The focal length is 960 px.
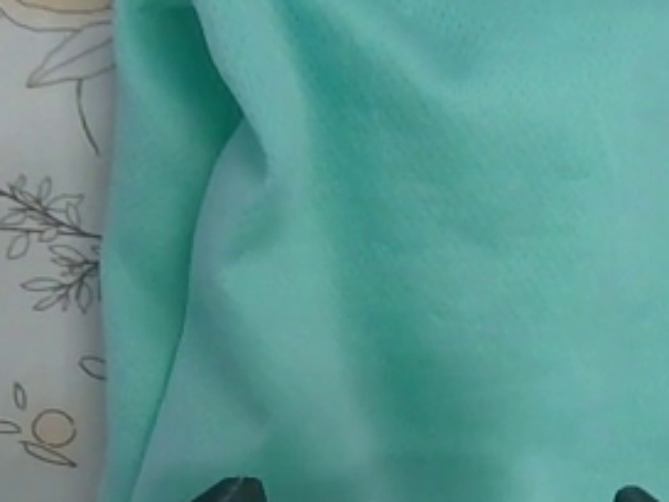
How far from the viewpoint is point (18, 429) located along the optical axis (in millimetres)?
181

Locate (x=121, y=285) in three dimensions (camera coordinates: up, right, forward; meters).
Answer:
(-0.006, -0.036, 0.169)

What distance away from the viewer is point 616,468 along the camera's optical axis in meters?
0.18

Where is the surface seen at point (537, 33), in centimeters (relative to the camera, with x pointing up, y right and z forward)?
(3.6, 3.4, 16.4)

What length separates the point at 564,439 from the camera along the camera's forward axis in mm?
175

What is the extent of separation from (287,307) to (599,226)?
0.190ft

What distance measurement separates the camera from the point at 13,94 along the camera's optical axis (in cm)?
17.7

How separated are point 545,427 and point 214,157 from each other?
0.08 metres

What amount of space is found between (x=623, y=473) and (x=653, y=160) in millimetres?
61

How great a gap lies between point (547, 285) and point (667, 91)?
1.60 inches

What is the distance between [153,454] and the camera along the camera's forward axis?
164 mm

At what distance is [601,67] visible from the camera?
166mm

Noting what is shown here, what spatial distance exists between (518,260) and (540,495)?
0.147ft

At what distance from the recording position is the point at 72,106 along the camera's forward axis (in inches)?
7.06

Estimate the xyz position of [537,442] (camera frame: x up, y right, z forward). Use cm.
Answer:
(-3.5, 3.8, 17.2)

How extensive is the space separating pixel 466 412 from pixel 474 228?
3.3cm

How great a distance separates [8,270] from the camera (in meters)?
0.18

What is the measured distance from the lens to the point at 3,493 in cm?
18.1
